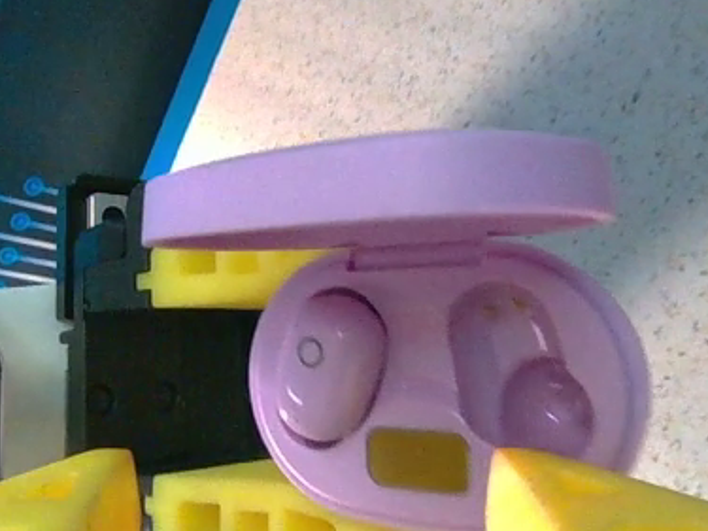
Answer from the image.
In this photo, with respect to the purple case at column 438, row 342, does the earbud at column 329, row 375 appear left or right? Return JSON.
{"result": "left"}
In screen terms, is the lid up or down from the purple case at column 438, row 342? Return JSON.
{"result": "up"}
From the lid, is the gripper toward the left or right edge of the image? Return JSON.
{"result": "left"}
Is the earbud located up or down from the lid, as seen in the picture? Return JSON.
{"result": "down"}
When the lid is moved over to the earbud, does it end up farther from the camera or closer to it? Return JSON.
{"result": "farther"}
